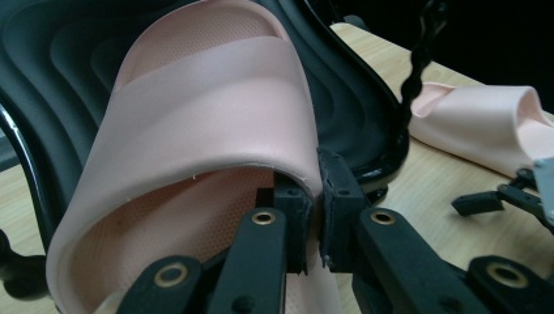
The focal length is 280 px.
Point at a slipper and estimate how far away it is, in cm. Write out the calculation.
Pixel: (484, 122)
Endpoints: (480, 164), (483, 87)
Size in pixels = sqrt((483 - 480)**2 + (164 - 87)**2) = 77 px
Actual size ~ 9.0 cm
Depth = focal length * actual size / size in pixels = 280 * 9.0 / 77 = 32.7 cm
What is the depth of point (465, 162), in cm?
34.7
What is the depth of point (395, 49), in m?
0.523
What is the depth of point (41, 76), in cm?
19.9
